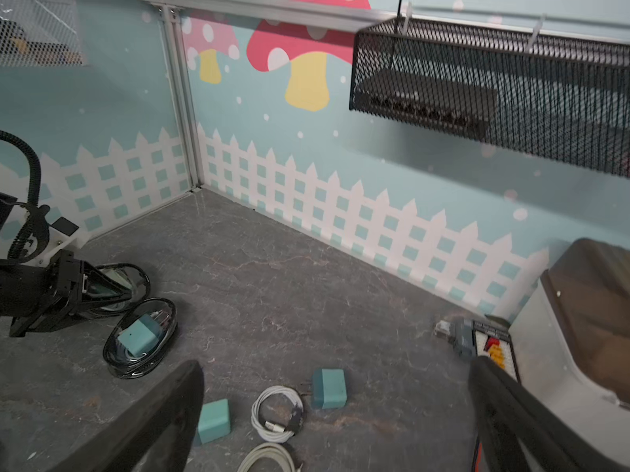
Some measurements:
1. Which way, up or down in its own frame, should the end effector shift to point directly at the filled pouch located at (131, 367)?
down
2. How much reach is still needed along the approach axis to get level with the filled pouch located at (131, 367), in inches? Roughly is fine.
7 inches
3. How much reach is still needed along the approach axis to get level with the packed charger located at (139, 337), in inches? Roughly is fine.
8 inches
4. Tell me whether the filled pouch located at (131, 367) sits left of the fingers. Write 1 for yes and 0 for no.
1
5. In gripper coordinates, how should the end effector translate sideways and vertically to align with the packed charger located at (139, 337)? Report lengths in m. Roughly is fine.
left: 0.28 metres and down: 0.21 metres
